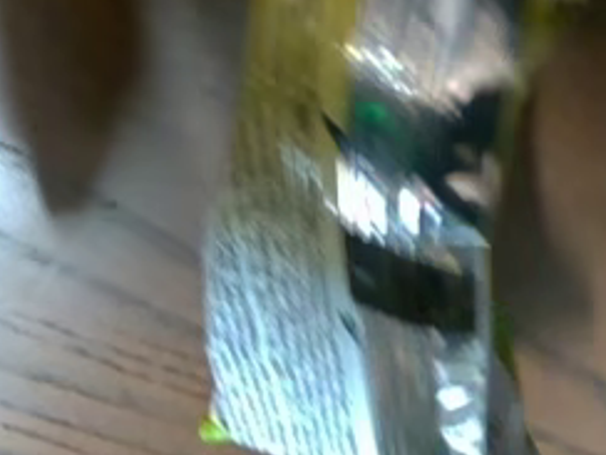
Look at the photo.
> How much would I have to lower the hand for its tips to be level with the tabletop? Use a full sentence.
The fingertips are 3.1 cm off the tabletop.
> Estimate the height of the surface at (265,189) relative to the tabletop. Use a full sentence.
Relative to the tabletop, the height of the surface at (265,189) is 3.4 cm.
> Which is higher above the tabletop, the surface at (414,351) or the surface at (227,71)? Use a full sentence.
Of the surface at (414,351) and the surface at (227,71), the surface at (414,351) is higher.
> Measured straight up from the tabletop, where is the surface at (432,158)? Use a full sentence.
Measured up from the tabletop, the surface at (432,158) is at 4.2 cm.
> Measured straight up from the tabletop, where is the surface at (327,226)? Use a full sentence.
Relative to the tabletop, the height of the surface at (327,226) is 3.8 cm.
